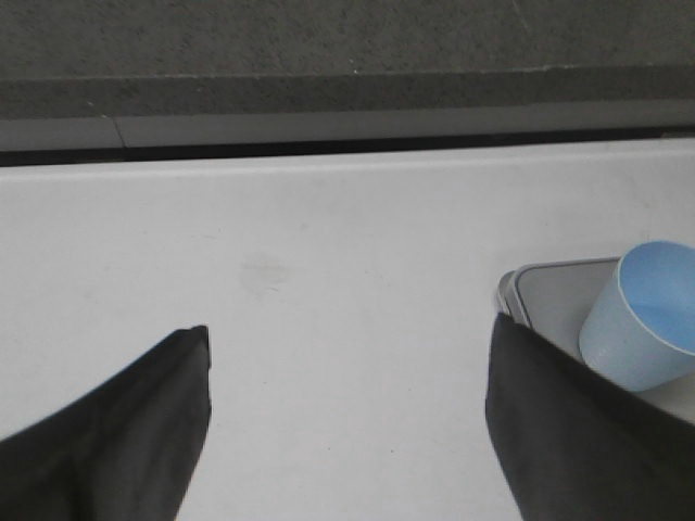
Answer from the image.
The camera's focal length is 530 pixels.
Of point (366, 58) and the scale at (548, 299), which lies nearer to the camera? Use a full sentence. Point (366, 58) and the scale at (548, 299) differ in depth, and the closer of them is the scale at (548, 299).
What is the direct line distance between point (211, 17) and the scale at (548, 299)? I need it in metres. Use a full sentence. The straight-line distance between point (211, 17) and the scale at (548, 299) is 0.370 m.
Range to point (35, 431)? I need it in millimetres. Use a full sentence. Point (35, 431) appears at a camera distance of 70 mm.
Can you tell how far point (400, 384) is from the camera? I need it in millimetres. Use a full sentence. Point (400, 384) sits 387 mm from the camera.
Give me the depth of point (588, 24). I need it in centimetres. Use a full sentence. Point (588, 24) appears at a camera distance of 50.9 cm.
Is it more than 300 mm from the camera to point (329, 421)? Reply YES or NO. YES
